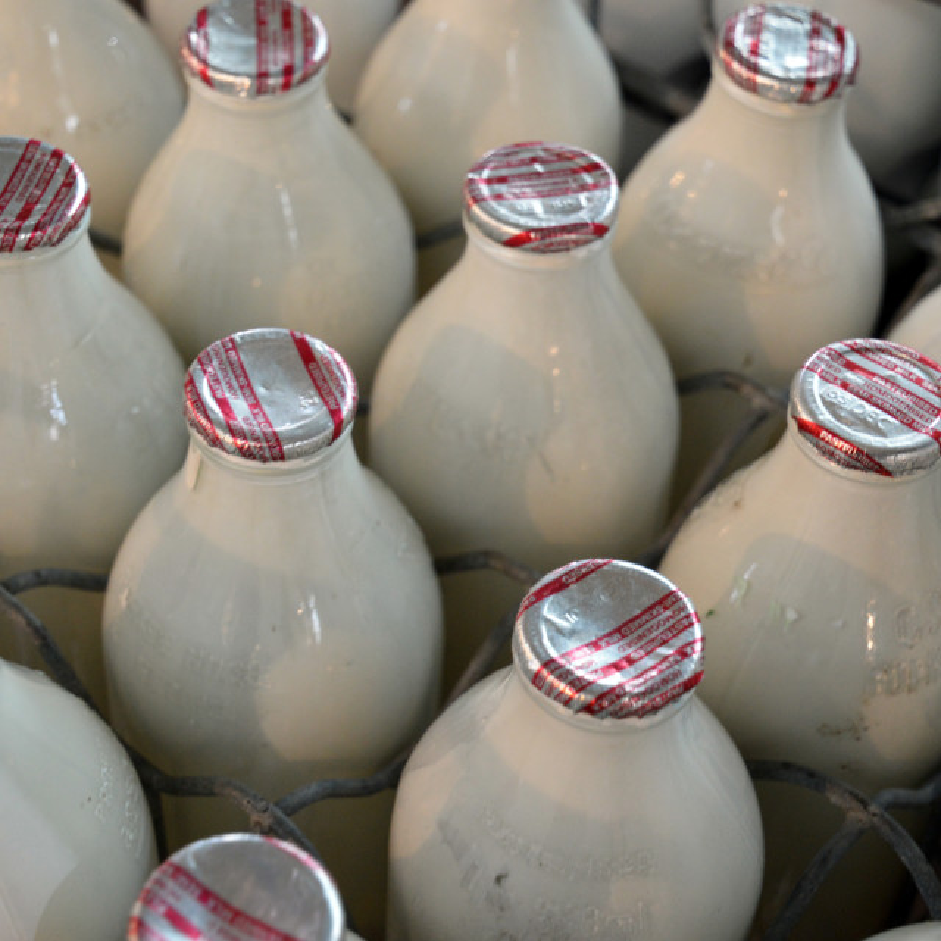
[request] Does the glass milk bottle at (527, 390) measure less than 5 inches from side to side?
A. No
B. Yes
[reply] B
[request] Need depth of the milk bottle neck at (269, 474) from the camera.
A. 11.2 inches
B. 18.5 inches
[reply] B
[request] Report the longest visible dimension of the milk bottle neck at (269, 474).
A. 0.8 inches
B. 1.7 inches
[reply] B
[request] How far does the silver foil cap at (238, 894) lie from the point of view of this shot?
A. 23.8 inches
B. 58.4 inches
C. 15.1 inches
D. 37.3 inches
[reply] C
